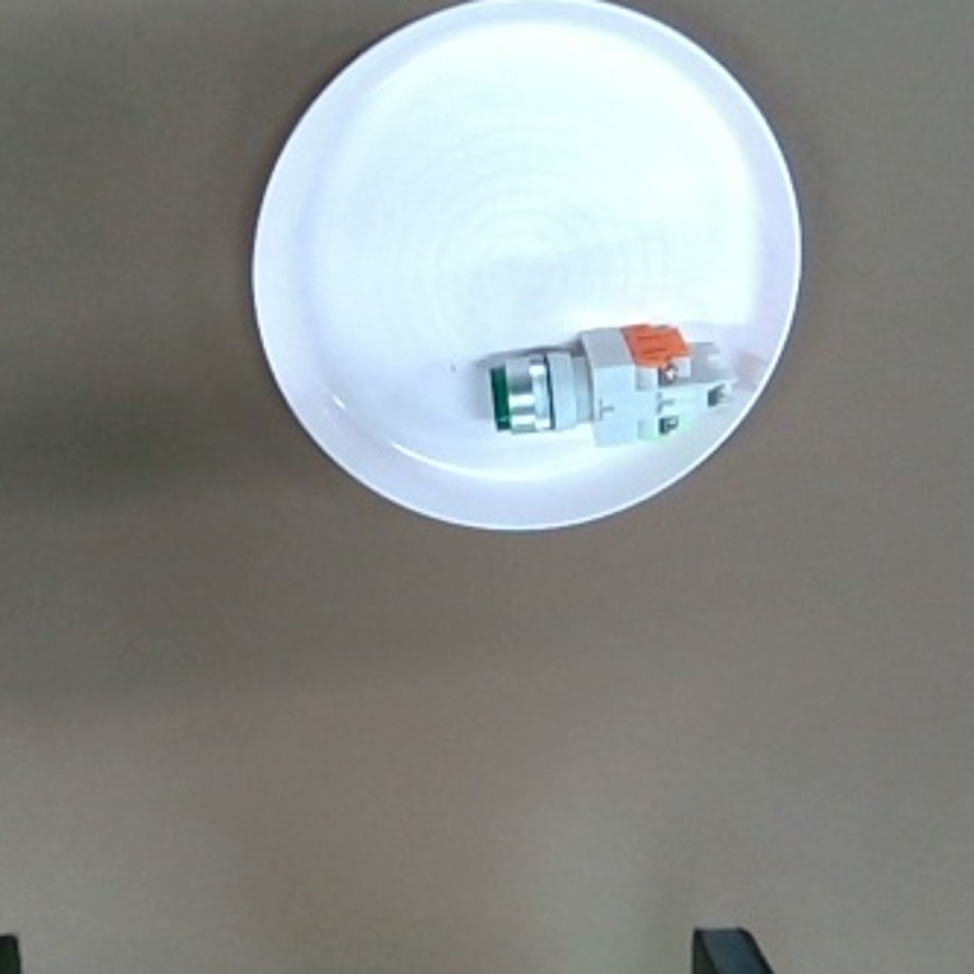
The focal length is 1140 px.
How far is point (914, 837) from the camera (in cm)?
53.2
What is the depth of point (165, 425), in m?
0.426
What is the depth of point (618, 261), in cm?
39.3
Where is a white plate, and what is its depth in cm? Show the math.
Location: (533, 171)
Opposite edges: (255, 261), (797, 261)
Size in the image = 797 − 255 = 542 px
Actual size ≈ 18.4 cm
Distance = focal length × actual size ÷ size in the image = 1140 × 18.4 ÷ 542 = 38.7 cm
